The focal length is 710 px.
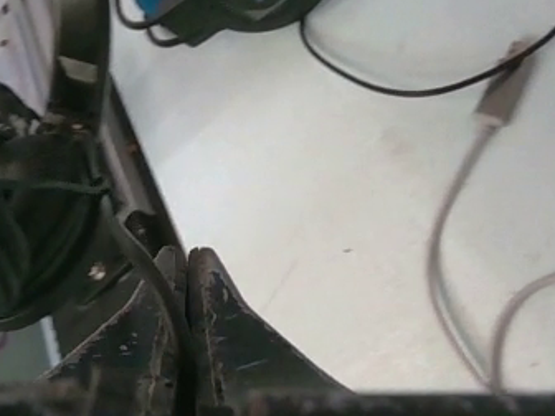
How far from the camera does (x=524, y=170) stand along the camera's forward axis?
386mm

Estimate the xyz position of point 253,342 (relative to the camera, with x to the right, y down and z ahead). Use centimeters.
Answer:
(-0.3, 1.7, 9.3)

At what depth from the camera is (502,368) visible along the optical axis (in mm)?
368

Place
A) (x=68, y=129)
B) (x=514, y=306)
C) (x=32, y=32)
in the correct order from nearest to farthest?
(x=68, y=129) → (x=514, y=306) → (x=32, y=32)

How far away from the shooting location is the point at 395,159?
43.1 centimetres

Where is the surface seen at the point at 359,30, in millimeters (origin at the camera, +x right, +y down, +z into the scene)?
(52, -117, 470)

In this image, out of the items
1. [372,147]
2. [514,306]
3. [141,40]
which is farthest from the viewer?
[141,40]

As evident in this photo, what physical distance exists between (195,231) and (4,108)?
0.530ft

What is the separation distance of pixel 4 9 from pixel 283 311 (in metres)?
0.531

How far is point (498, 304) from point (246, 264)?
6.51 inches

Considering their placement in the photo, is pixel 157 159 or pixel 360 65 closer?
pixel 360 65

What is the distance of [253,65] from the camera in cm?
51.8

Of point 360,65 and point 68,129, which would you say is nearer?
point 68,129

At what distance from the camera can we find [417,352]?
15.58 inches

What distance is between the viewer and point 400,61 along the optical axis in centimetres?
44.6

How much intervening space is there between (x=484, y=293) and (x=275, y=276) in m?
0.134

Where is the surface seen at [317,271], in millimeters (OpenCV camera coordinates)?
(23, 38, 444)

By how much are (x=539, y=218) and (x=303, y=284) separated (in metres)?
0.143

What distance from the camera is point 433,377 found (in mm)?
387

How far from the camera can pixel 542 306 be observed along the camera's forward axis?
0.365 m

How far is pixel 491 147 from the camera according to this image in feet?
1.308

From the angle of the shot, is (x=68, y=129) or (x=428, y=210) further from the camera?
(x=428, y=210)

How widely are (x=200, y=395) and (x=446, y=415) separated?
0.149ft
